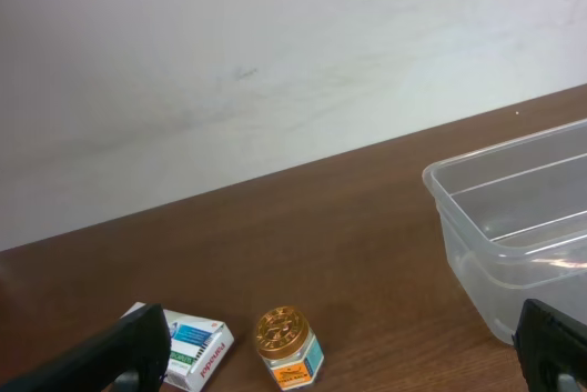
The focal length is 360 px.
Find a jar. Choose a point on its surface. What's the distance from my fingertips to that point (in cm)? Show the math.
Where the fingertips would meet: pixel (343, 320), depth ≈ 9.5 cm
Jar: pixel (286, 341), depth ≈ 25.2 cm
Ahead = object depth - fingertip depth = 25.2 - 9.5 = 15.7 cm
Right of the fingertips ≈ -4.1 cm
Down from the fingertips ≈ 7.0 cm
Straight-line distance = √(ahead² + right² + down²) = √(15.7² + (-4.1)² + 7.0²) = 17.7 cm
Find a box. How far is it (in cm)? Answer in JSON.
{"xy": [201, 335], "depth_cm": 30.2}
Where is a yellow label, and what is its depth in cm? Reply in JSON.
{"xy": [292, 375], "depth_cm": 26.3}
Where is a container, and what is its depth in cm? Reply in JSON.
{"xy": [568, 203], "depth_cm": 34.9}
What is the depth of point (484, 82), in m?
0.623
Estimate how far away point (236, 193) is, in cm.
59.3
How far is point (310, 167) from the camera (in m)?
0.618
